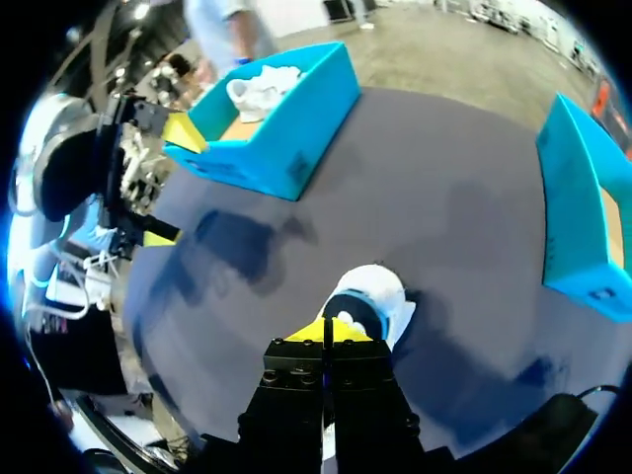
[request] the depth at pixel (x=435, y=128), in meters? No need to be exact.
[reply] 0.29 meters, roughly.
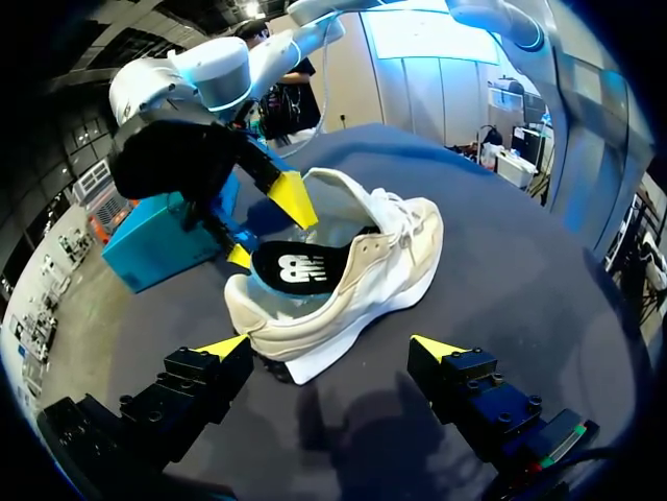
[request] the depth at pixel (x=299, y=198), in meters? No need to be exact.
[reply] 0.14 meters, roughly.
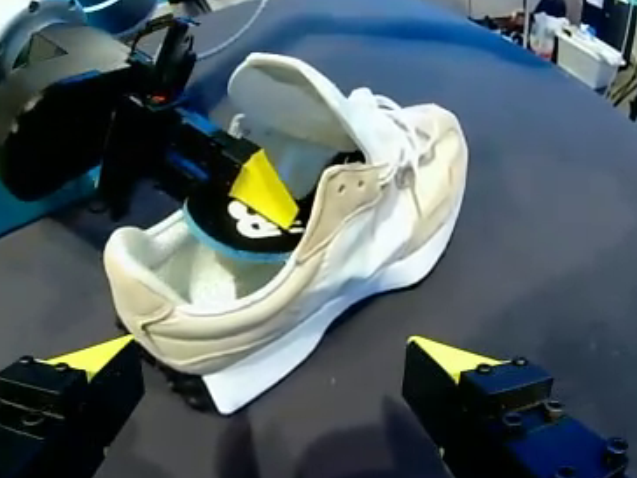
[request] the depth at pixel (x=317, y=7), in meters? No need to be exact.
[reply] 0.68 meters, roughly.
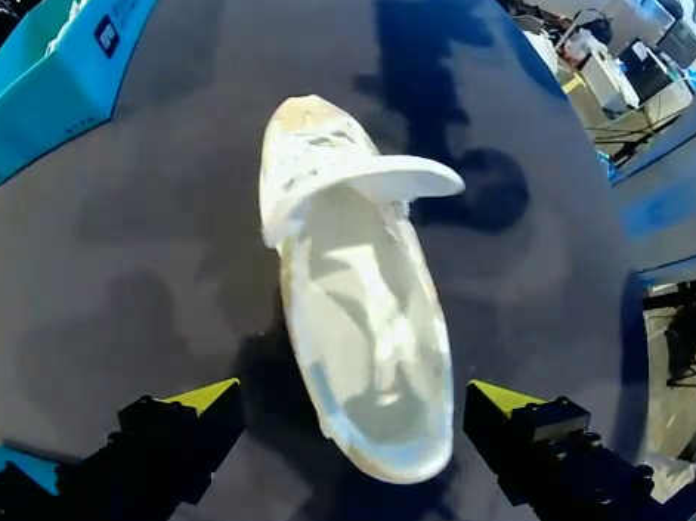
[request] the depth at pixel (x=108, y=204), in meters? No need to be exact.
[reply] 0.26 meters, roughly.
